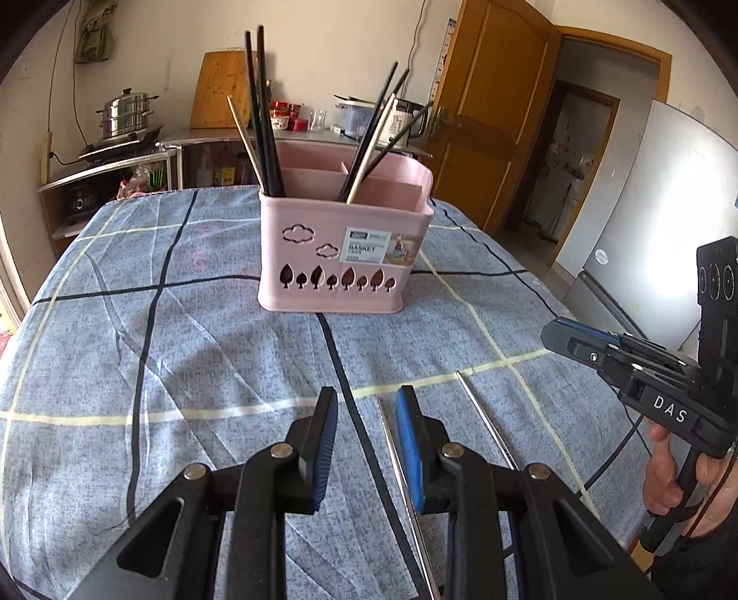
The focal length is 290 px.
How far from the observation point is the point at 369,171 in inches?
8.98

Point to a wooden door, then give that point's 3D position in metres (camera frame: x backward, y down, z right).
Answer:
(483,114), at (-1.262, -1.025, 0.621)

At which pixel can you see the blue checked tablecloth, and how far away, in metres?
(180, 345), 0.200 metres

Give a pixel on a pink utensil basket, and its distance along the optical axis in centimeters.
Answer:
[343,252], 24.4 centimeters

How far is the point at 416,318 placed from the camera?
29.4cm

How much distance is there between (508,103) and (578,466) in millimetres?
1781

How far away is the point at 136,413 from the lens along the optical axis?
0.474ft

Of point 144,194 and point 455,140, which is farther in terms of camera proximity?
point 455,140

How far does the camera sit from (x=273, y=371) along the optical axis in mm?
207

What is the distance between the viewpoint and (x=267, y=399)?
0.621 ft

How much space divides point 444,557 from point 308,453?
5.47 inches

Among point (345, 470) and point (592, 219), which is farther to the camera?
point (592, 219)

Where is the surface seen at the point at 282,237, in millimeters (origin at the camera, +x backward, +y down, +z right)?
(-222, -51, -69)

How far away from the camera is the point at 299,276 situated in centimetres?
25.4

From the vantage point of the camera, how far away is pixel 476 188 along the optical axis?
1601mm

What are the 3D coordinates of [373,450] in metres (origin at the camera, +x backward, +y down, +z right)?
(-0.176, 0.100, 0.003)

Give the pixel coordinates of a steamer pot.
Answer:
(127, 115)

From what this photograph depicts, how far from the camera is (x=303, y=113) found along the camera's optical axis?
50.90 inches

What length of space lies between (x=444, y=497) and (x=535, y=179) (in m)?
3.677

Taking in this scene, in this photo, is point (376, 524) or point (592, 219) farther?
point (592, 219)

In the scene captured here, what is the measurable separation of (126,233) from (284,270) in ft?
0.985
